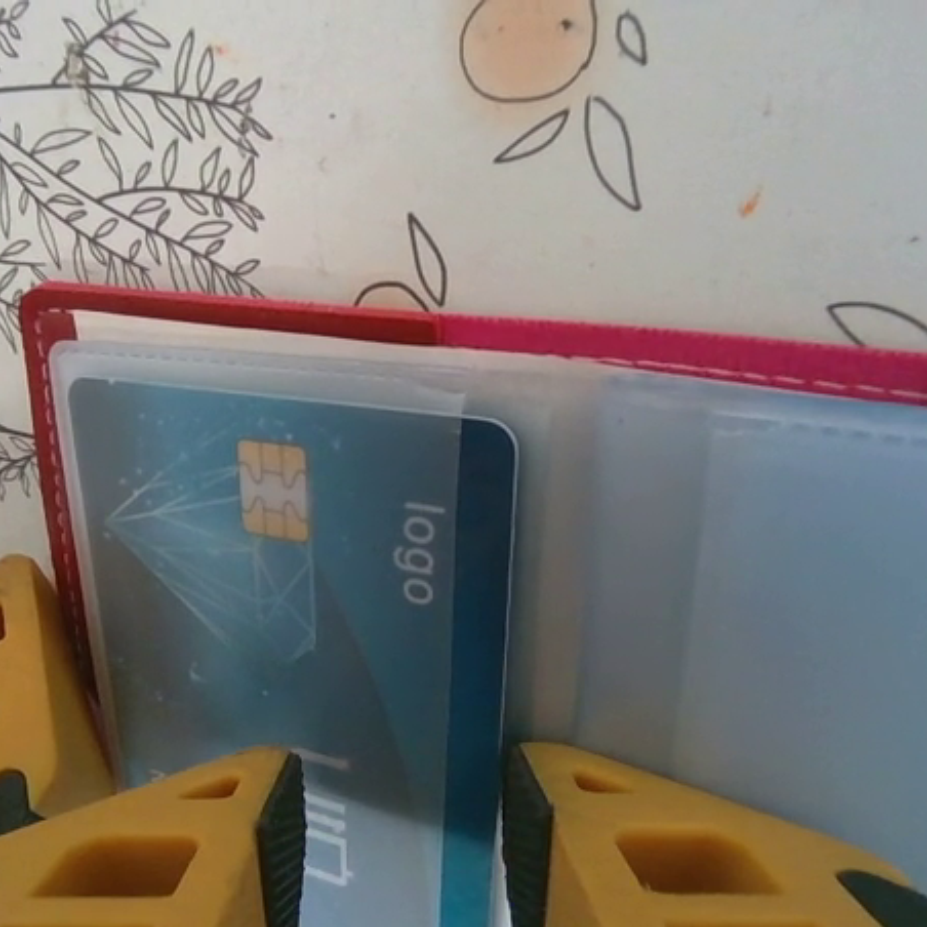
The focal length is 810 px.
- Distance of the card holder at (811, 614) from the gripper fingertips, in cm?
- 4.8 cm
